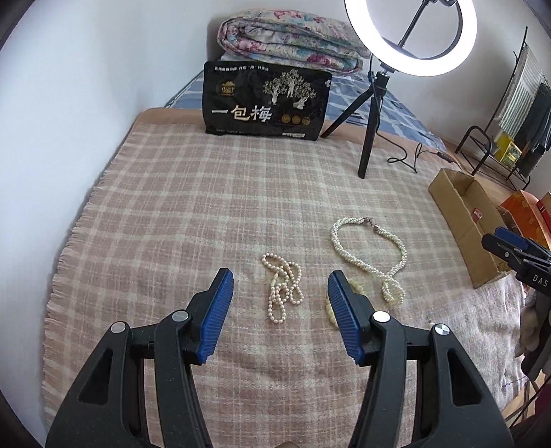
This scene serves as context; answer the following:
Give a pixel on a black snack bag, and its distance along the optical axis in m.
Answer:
[265,101], 0.354 m

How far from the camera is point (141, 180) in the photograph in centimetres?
29.2

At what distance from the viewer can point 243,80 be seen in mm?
324

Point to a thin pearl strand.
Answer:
[282, 286]

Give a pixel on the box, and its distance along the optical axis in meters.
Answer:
[465, 221], 0.287 meters

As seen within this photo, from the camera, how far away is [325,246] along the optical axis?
27.4 centimetres

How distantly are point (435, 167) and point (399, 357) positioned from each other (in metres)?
0.602

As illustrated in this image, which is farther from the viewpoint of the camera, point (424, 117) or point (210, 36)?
point (424, 117)

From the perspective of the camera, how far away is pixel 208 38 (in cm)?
68.5

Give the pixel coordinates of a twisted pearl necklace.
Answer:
[361,264]

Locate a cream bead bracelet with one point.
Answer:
(329, 307)

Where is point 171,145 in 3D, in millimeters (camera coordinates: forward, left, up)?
(353, 193, 144)

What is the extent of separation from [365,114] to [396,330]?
73.7cm

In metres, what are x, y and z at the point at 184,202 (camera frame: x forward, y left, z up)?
(0.279, 0.125, 0.029)

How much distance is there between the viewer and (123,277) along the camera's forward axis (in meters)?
0.202

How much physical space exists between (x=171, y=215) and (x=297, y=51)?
0.980m

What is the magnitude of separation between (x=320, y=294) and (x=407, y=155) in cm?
44.6

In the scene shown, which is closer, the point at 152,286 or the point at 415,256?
the point at 152,286

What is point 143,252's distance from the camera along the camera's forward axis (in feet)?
0.737

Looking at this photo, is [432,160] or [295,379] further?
[432,160]

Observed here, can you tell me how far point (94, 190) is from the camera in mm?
260

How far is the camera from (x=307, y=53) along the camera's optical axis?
79.5 cm
